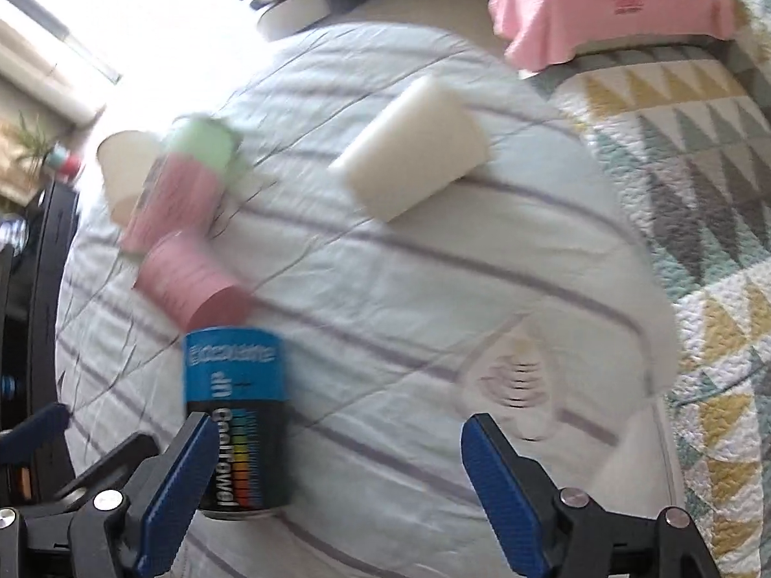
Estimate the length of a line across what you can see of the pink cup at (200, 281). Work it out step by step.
Real span ≈ 5.0 cm
Edge pixels: (168, 316), (218, 263)
Span in pixels = √((218 - 168)² + (316 - 263)²) = 73 px
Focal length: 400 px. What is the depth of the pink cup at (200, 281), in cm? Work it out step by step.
Depth = focal length · real span / span in pixels = 400 · 5.0 / 73 = 27.4 cm
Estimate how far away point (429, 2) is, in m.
1.25
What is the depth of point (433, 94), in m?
0.20
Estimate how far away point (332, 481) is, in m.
0.23
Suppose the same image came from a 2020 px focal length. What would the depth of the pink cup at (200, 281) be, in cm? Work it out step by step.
Depth = focal length · real span / span in pixels = 2020 · 5.0 / 73 = 138.4 cm
